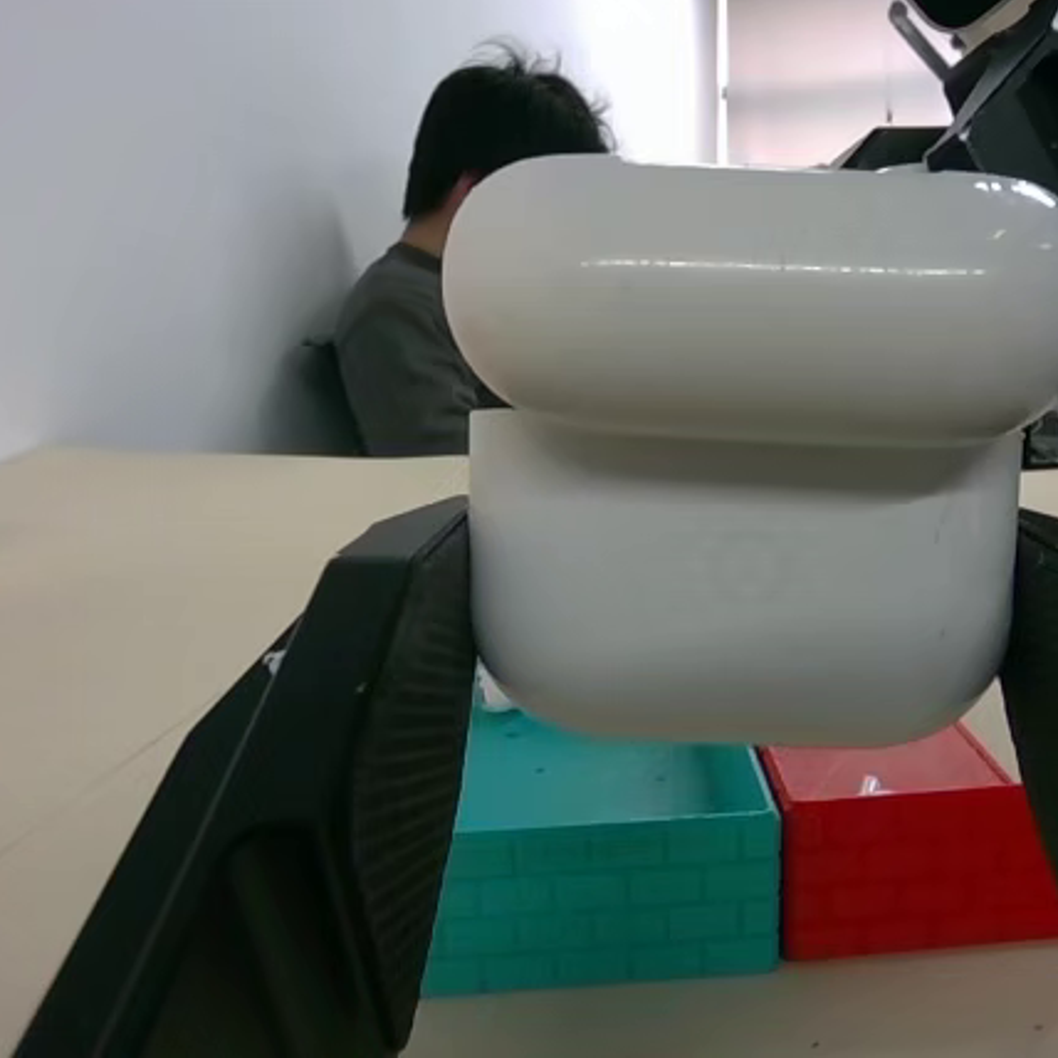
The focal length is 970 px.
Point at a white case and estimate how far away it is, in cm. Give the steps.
Position in the image: (750, 577)
Edges: (755, 742), (777, 172)
Apparent size = √((777 − 755)² + (742 − 172)²) = 570 px
Actual size ≈ 5.0 cm
Depth = focal length × actual size ÷ apparent size = 970 × 5.0 ÷ 570 = 8.5 cm
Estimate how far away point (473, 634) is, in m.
0.090
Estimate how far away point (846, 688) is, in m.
0.085
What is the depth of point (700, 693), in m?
0.086
